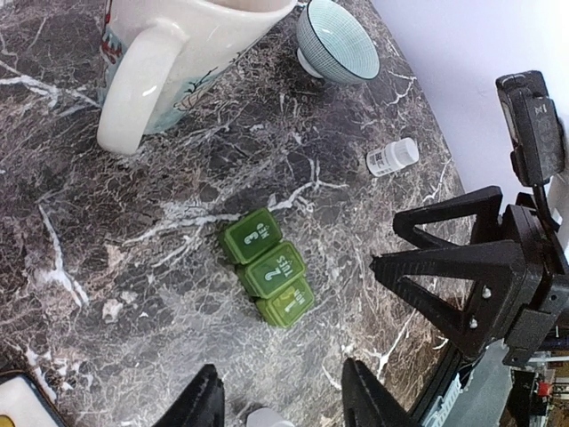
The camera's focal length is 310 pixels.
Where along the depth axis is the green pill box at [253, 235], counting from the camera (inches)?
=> The green pill box at [253, 235] sits about 8.5 in away.
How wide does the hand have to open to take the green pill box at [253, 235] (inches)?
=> 1.1 in, roughly.
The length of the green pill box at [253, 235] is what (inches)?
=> Roughly 1.7 in.
